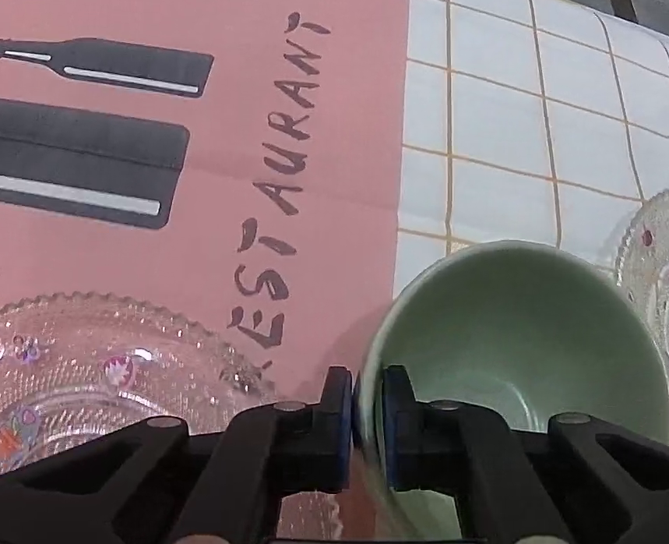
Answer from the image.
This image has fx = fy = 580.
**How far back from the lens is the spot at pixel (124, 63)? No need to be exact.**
I'd say 0.22 m.

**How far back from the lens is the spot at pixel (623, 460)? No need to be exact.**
I'd say 0.08 m.

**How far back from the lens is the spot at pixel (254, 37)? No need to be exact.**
I'd say 0.24 m.

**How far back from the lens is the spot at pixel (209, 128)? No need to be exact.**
I'd say 0.22 m.

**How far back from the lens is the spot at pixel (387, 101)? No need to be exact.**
I'd say 0.24 m.

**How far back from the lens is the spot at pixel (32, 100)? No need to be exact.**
I'd say 0.21 m.

